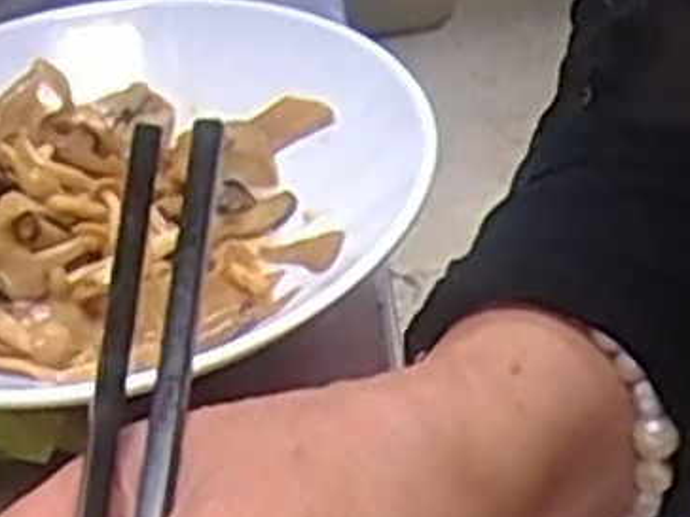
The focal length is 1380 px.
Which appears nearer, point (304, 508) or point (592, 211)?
point (304, 508)

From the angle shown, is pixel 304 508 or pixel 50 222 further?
pixel 50 222

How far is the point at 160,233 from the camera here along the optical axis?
44.5cm

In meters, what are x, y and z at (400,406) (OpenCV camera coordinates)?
(0.010, 0.027, 0.254)

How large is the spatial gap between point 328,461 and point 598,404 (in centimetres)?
6.1

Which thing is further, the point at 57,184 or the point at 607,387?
the point at 57,184

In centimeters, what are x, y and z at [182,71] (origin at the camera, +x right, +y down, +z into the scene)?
(-5.8, -6.7, 49.3)

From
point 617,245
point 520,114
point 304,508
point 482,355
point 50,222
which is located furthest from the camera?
point 520,114

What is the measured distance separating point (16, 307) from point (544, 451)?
0.700 ft

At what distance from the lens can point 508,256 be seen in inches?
11.94

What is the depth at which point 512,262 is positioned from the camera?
0.988 ft

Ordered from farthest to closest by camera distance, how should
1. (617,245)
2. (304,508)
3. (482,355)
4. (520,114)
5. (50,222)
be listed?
(520,114) → (50,222) → (617,245) → (482,355) → (304,508)

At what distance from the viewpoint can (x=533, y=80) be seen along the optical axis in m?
1.917

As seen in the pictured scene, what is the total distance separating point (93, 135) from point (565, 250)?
0.244 meters

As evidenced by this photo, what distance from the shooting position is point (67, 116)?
0.499 metres

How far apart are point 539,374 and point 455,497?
0.036 meters

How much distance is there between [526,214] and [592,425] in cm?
6.2

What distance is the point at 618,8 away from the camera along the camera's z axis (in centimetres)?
34.9

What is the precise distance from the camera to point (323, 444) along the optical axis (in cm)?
24.3

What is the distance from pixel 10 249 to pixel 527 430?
231 mm

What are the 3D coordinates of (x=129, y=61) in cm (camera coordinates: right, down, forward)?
(-7.9, -7.2, 51.0)

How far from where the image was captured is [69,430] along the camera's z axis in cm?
39.5

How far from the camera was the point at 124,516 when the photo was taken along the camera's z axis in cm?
24.3
